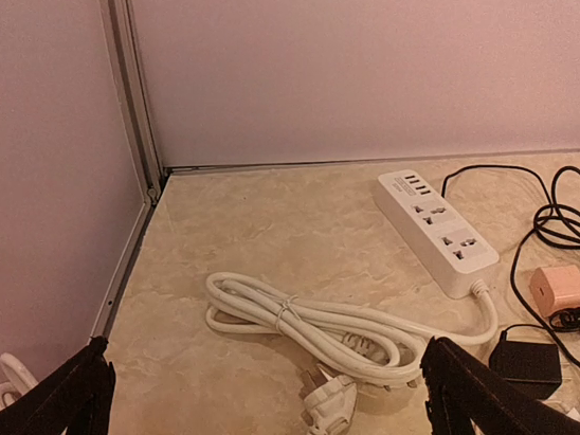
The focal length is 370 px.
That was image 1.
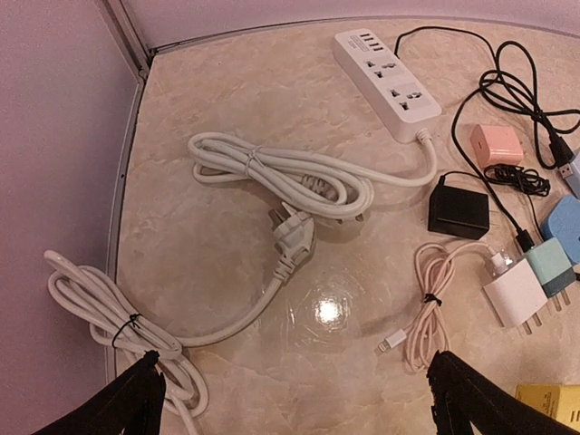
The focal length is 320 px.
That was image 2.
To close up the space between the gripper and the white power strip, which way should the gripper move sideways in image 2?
Right.

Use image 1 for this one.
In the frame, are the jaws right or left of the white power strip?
Left.

